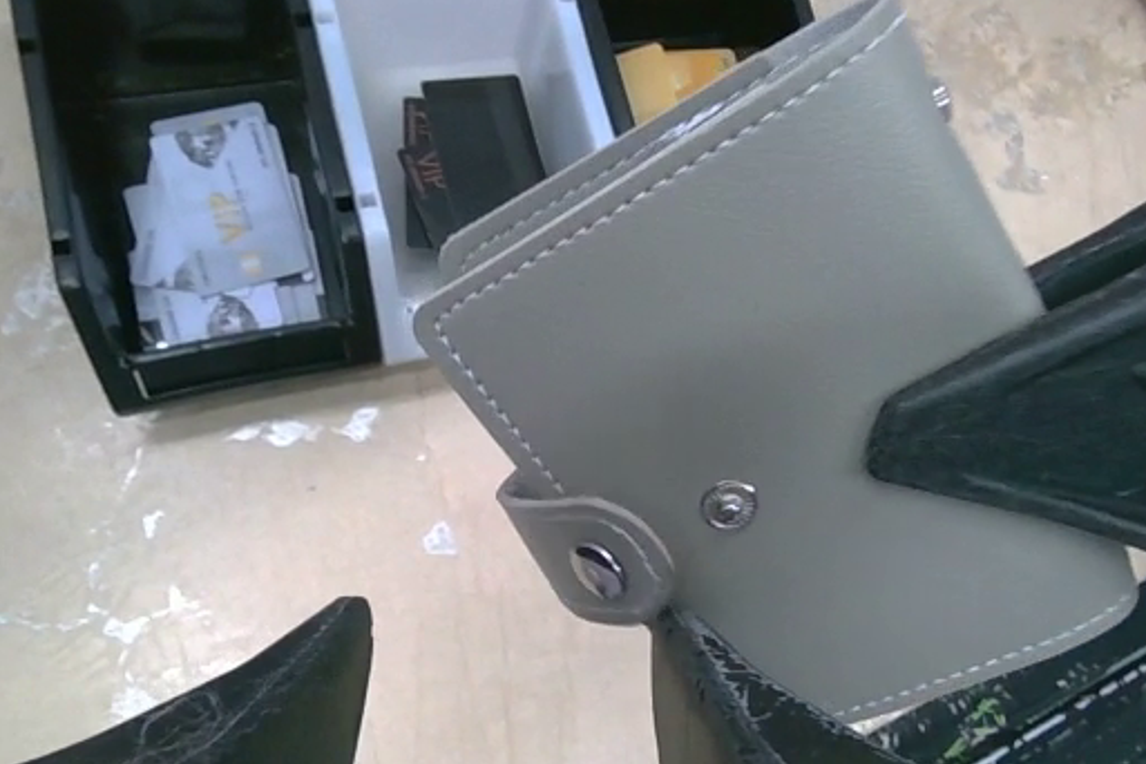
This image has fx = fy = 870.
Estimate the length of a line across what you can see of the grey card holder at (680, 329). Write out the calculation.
True size ≈ 10.5 cm
Edges: (639, 130), (913, 702)
Apparent size = √((913 − 639)² + (702 − 130)²) = 634 px
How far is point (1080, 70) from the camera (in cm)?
55.9
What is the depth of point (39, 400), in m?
0.40
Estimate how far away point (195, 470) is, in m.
0.41
